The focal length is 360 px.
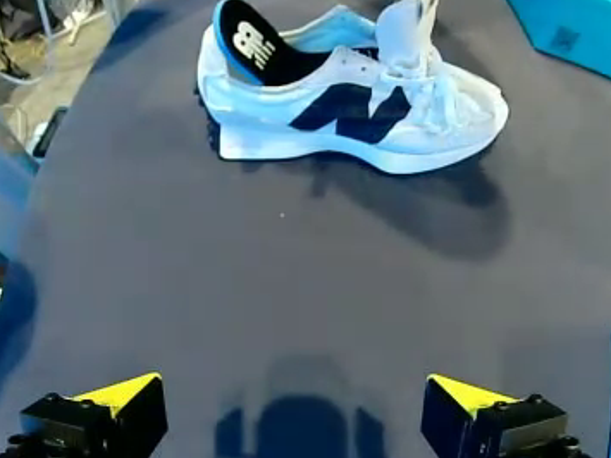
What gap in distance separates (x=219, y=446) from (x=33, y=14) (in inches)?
117.89

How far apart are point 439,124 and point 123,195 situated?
0.998 ft

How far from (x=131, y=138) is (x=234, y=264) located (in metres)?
0.19

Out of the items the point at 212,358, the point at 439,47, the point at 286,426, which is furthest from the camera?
the point at 439,47

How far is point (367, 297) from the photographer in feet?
0.93

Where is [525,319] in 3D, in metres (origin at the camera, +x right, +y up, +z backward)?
(0.195, -0.077, -0.270)

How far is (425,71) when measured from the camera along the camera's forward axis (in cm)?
26.0

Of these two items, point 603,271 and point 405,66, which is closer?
point 405,66

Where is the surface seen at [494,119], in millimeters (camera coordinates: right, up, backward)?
(178, 105, -297)

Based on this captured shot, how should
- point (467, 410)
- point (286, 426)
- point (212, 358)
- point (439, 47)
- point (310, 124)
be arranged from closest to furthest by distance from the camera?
point (467, 410), point (286, 426), point (212, 358), point (310, 124), point (439, 47)

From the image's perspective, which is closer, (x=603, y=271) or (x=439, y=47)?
(x=603, y=271)

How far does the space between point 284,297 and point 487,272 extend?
0.583 feet

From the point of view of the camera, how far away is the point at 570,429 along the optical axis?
0.23m

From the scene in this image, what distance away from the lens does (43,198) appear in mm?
331

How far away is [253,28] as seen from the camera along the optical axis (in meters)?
0.25

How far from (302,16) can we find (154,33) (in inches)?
8.37

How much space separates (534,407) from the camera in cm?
7.1

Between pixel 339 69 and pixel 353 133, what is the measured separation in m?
0.07

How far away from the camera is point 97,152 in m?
0.35

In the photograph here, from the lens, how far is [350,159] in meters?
0.34

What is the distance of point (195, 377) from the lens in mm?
259

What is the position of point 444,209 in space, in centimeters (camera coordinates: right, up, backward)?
(12.7, 1.9, -31.3)

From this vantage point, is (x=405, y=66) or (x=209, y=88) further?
(x=209, y=88)
